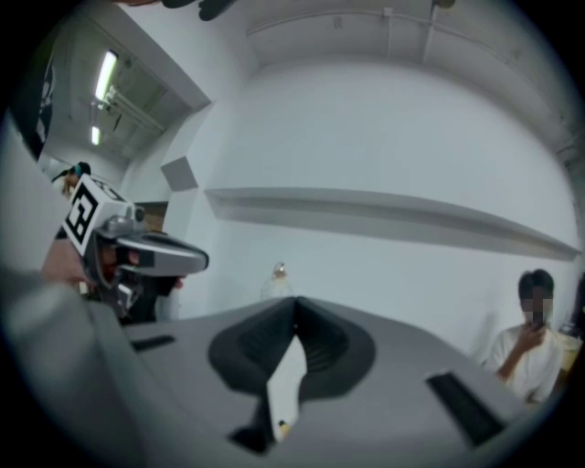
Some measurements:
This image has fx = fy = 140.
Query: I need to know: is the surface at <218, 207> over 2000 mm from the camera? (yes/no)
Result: no
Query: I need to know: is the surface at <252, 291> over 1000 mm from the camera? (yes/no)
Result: no
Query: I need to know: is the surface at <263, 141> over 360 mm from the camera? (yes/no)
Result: yes
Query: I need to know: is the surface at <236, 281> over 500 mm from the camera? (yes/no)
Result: yes
